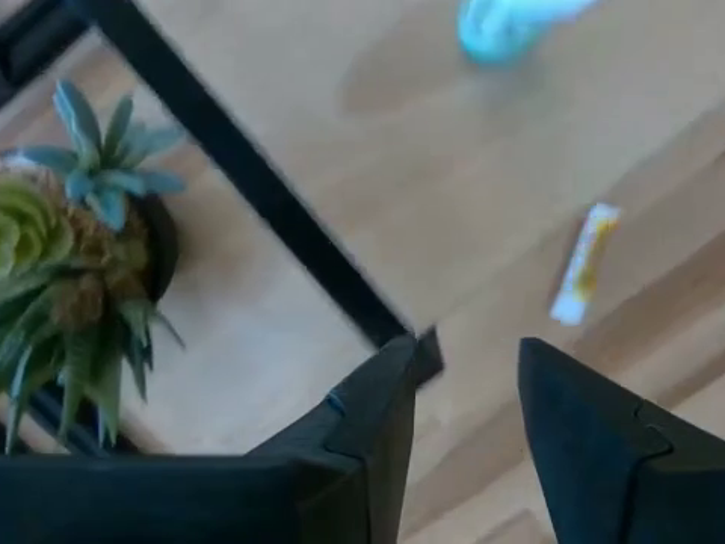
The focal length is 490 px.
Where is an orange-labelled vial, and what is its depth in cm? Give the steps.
Position in the image: (585, 265)
Endpoints: (563, 324), (606, 205)
Apparent size = √((606 − 563)² + (324 − 205)²) = 127 px
True size ≈ 8.0 cm
Distance from the camera = focal length × true size / apparent size = 490 × 8.0 / 127 = 30.9 cm
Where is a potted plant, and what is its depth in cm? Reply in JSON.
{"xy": [50, 265], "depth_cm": 20.7}
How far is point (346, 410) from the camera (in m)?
0.070
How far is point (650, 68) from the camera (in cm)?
14.5
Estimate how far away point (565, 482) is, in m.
0.079
